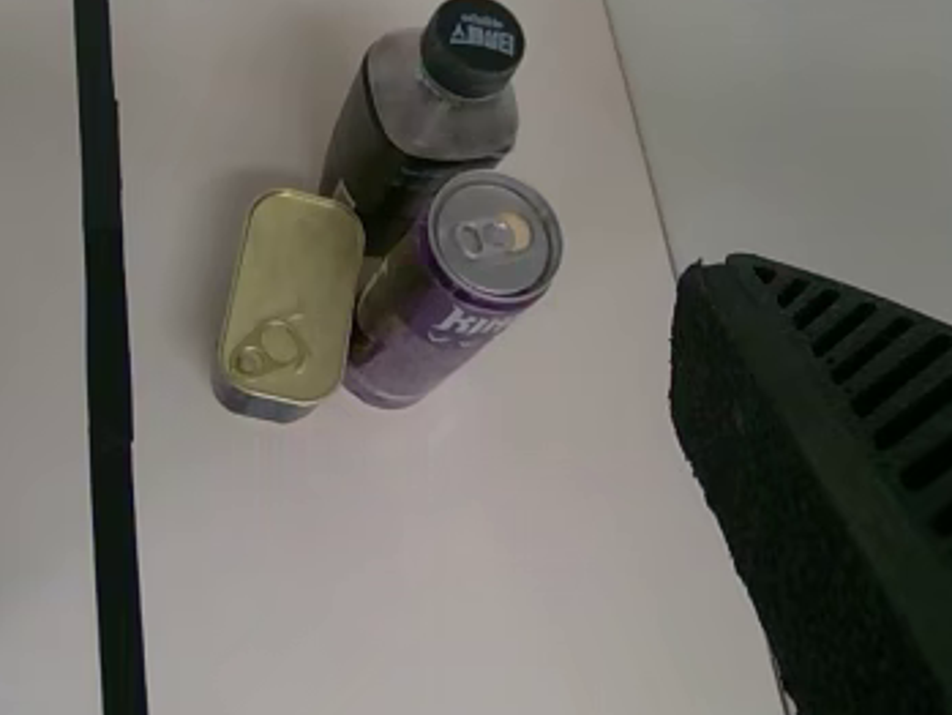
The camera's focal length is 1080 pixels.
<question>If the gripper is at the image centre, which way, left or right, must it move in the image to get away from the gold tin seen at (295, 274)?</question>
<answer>Right</answer>
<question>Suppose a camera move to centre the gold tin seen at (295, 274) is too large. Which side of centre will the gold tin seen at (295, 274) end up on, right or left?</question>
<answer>Right</answer>
